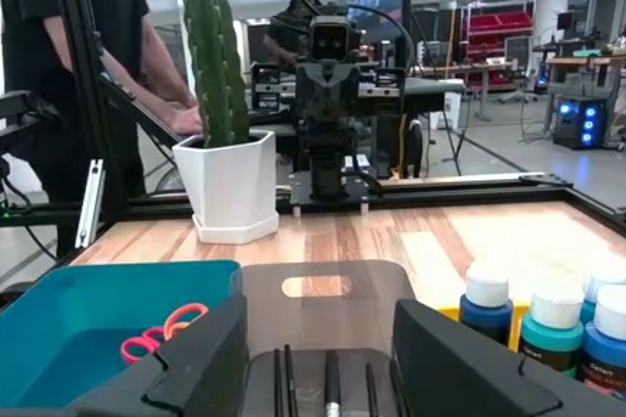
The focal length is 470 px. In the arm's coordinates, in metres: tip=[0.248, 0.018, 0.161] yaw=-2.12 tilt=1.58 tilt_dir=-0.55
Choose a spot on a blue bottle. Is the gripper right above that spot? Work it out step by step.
Blue bottle: at (619, 343)
Spot straight below the gripper: below the picture
Offset right in the picture ≈ 0.175 m
Offset up in the picture ≈ 0.126 m
Picture right, in the arm's axes = (cos(yaw), sin(yaw)) = (cos(-2.12), sin(-2.12)) = (-0.522, -0.853)
Picture up, in the arm's axes = (-sin(yaw), cos(yaw)) = (0.853, -0.522)
Move = offset right · picture right + offset up · picture up = 0.175 · (-0.522, -0.853) + 0.126 · (0.853, -0.522) = (0.016, -0.215) m
Target = tip + move = (0.248, 0.018) + (0.016, -0.215) = (0.264, -0.197) m
Distance to move = √(0.016² + (-0.215)²) = 0.216 m
Lined up (within 0.02 m)? 0.216 ≥ 0.02, so no
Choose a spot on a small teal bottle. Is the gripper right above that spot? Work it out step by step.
Small teal bottle: at (553, 327)
Spot straight below the gripper: below the picture
Offset right in the picture ≈ 0.147 m
Offset up in the picture ≈ 0.144 m
Picture right, in the arm's axes = (cos(yaw), sin(yaw)) = (cos(-2.12), sin(-2.12)) = (-0.522, -0.853)
Picture up, in the arm's axes = (-sin(yaw), cos(yaw)) = (0.853, -0.522)
Move = offset right · picture right + offset up · picture up = 0.147 · (-0.522, -0.853) + 0.144 · (0.853, -0.522) = (0.046, -0.201) m
Target = tip + move = (0.248, 0.018) + (0.046, -0.201) = (0.294, -0.183) m
Distance to move = √(0.046² + (-0.201)²) = 0.206 m
Lined up (within 0.02 m)? 0.206 ≥ 0.02, so no
